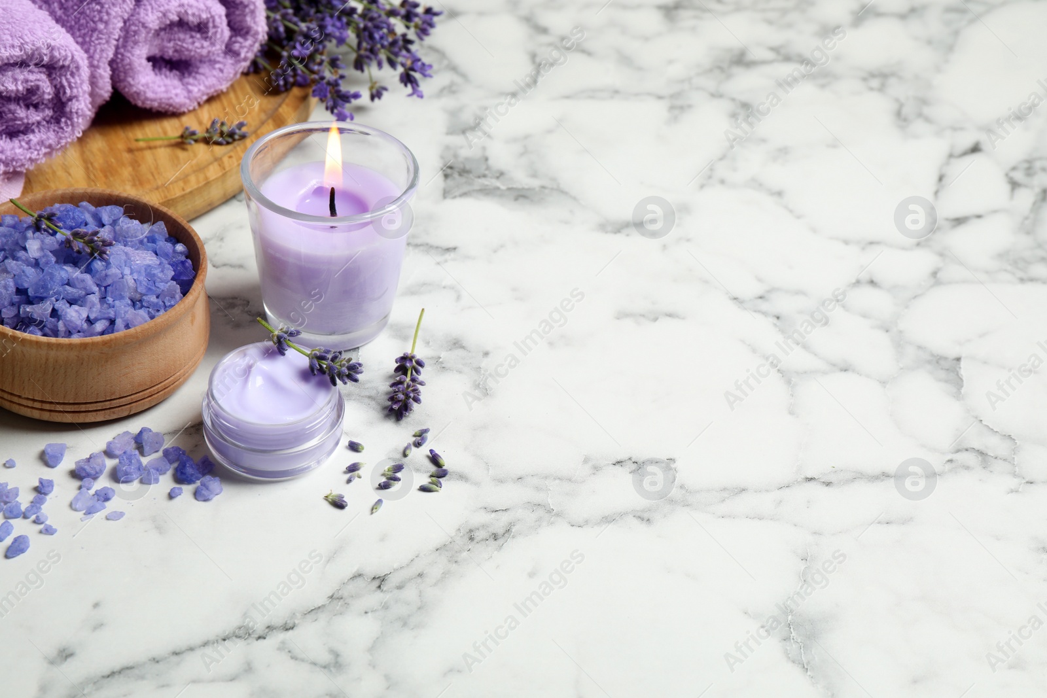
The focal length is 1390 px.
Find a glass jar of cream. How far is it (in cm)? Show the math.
Pixel: (270, 413)
Edge pixels: (209, 383), (337, 446)
Span in the image = sqrt((337 - 209)^2 + (446 - 383)^2) = 143 px
Actual span ≈ 5.4 cm
Distance = focal length * actual span / span in the image = 1390 * 5.4 / 143 = 52.5 cm
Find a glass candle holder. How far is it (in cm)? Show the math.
Pixel: (330, 228)
Edge pixels: (326, 123), (332, 347)
Span in the image = sqrt((332 - 326)^2 + (347 - 123)^2) = 224 px
Actual span ≈ 8.9 cm
Distance = focal length * actual span / span in the image = 1390 * 8.9 / 224 = 55.2 cm
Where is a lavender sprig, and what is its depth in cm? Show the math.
Pixel: (209, 135)
Edge pixels: (135, 140), (246, 131)
Span in the image = sqrt((246 - 135)^2 + (140 - 131)^2) = 111 px
Actual span ≈ 4.9 cm
Distance = focal length * actual span / span in the image = 1390 * 4.9 / 111 = 61.4 cm
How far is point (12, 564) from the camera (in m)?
0.498
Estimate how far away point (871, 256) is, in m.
0.650
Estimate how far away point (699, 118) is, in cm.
70.7
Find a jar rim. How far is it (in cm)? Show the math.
Pixel: (326, 127)
Edge pixels: (240, 169), (416, 176)
Span in the image = sqrt((416 - 240)^2 + (176 - 169)^2) = 176 px
Actual span ≈ 6.8 cm
Distance = focal length * actual span / span in the image = 1390 * 6.8 / 176 = 53.7 cm
